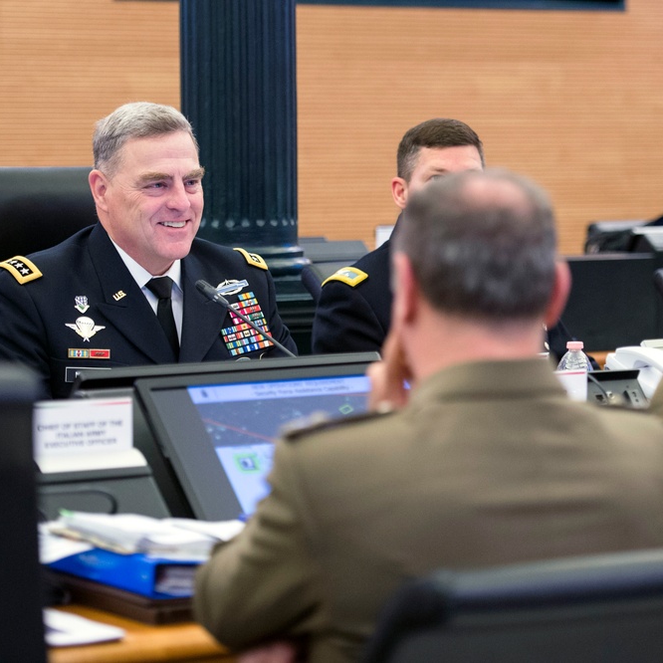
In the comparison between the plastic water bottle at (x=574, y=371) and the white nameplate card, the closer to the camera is the white nameplate card.
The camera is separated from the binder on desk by 3.13 metres.
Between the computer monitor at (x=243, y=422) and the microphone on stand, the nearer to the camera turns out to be the computer monitor.
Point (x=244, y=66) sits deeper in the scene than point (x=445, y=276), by 3.14 metres.
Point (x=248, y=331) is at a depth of 4.72 metres.
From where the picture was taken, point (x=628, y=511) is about 2.75 metres away.
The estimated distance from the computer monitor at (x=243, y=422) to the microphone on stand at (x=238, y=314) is 0.75 metres.
